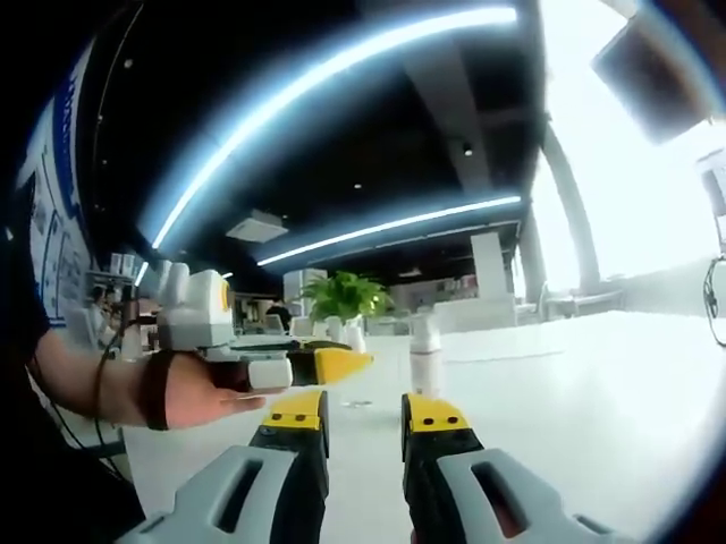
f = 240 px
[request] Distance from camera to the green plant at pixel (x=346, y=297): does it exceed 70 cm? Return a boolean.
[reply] true
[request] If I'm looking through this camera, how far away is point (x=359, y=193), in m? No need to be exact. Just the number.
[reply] 3.30
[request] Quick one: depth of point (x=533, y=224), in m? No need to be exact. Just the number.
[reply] 3.26
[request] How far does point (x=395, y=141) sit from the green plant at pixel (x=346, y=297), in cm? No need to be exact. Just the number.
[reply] 221
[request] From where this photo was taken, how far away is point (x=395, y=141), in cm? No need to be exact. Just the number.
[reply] 239
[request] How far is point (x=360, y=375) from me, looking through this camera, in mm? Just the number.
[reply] 468
